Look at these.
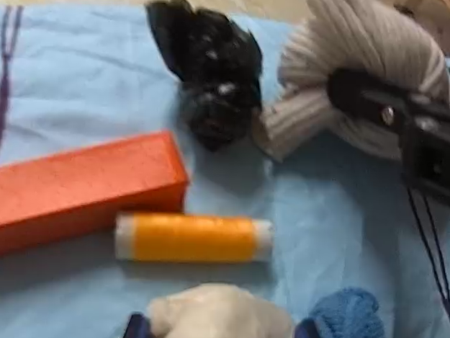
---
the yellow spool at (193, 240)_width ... 0.7 inches
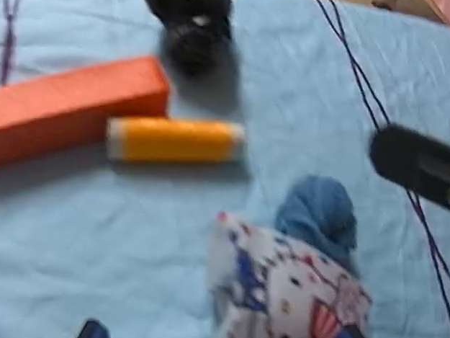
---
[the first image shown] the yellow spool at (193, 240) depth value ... 6.2 inches
